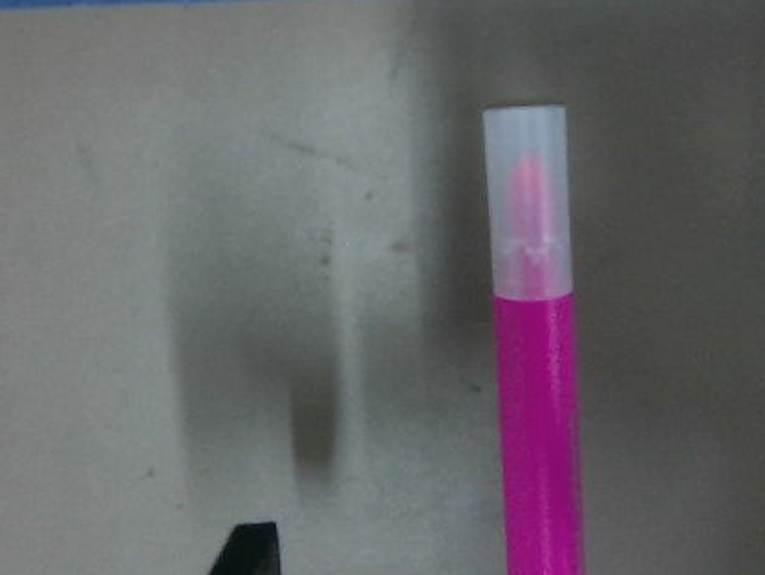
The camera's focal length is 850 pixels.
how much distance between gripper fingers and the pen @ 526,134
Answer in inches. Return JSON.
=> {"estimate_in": 3.0}
